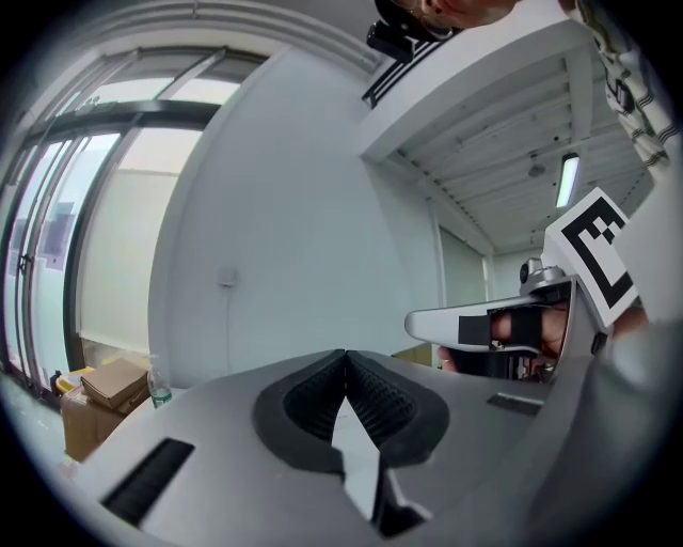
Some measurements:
Nearer to camera: pixel column 485, row 296, or pixel column 250, row 325? Answer: pixel column 250, row 325
How far does the camera sit from pixel column 302, row 175? Answer: 0.90 meters
For this image, determine the depth of pixel column 406, row 310. Answer: 1.26 meters
Identify the one closer to the camera: pixel column 385, row 194 or pixel column 220, row 194. Answer: pixel column 220, row 194
Estimate the camera's range to pixel column 407, row 342. Answer: 1.22 meters
distance from pixel column 406, row 310 to pixel column 250, row 325? Answer: 1.12 meters
What is the Euclidean distance between pixel column 407, row 342 and pixel column 302, row 175? Answer: 1.46 meters
